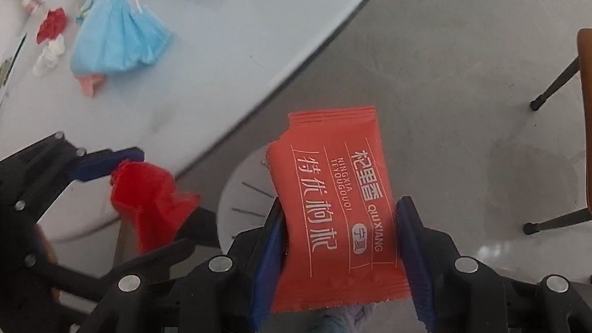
Input: A scan reads the image's pixels row by row starting from the bottom. Which does it reach first, the orange-red packet at pixel (338, 209) or the blue mask at pixel (120, 42)?
Output: the orange-red packet
Input: If the orange-red packet at pixel (338, 209) is to end up where the blue mask at pixel (120, 42) is now, must it go left or right in the camera view?
Output: left
Input: Turn the photo upside down with a half-turn. Is the blue mask at pixel (120, 42) then to the right or left of the orange-red packet at pixel (338, 209)?
Output: right
Input: Suppose a laser rangefinder on the camera measures both. Which reflection returns sooner, the orange-red packet at pixel (338, 209) or the blue mask at pixel (120, 42)?
Output: the orange-red packet
Input: Which side of the photo, top or bottom, should a crop start from so that the blue mask at pixel (120, 42) disappears before the orange-red packet at pixel (338, 209)?
Output: top
